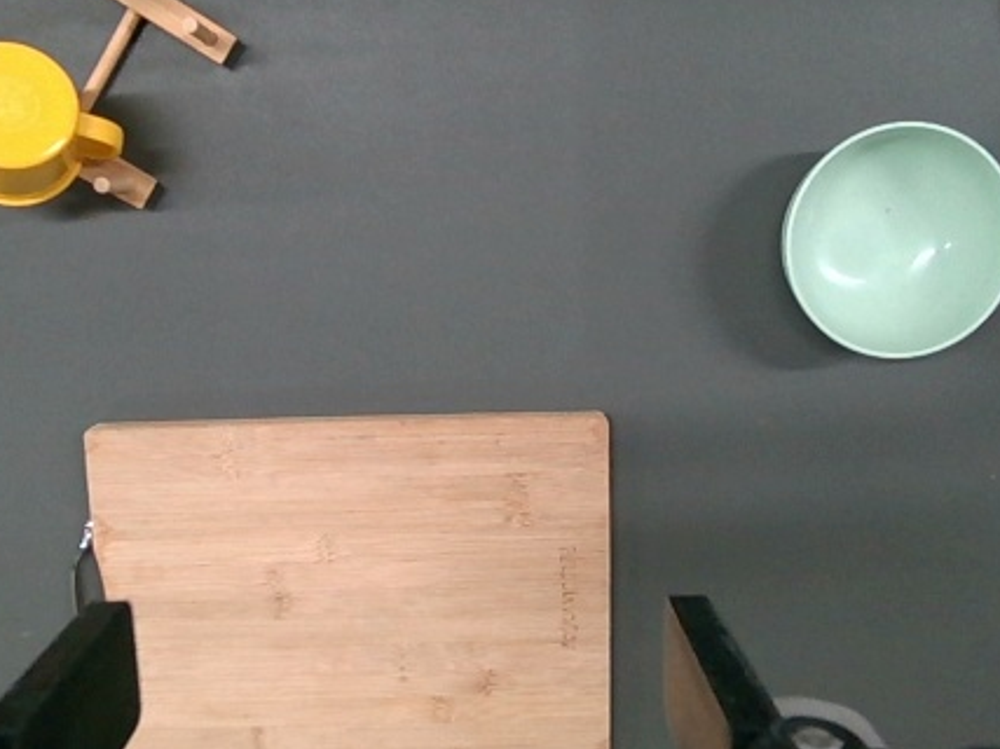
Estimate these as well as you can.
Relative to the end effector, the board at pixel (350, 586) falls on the left.
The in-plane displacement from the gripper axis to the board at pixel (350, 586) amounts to 0.062 meters left and 0.150 meters down.
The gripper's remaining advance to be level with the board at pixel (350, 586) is 0.410 meters.
